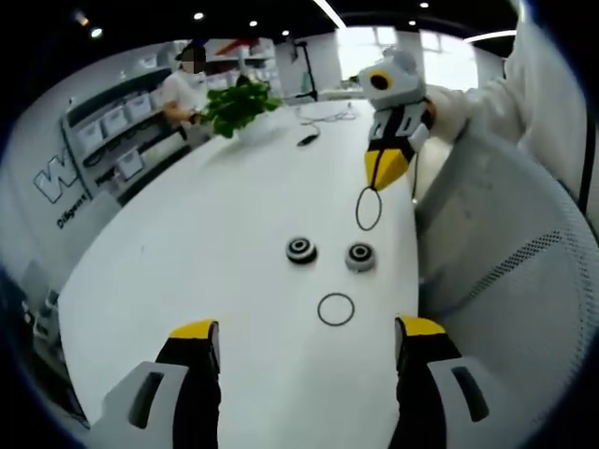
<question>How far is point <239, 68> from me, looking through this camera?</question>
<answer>It's about 247.5 centimeters away.</answer>
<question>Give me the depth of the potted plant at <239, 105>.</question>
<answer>63.9 centimeters from the camera.</answer>
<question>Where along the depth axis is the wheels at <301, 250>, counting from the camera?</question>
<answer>I'd estimate 27.5 centimeters.</answer>
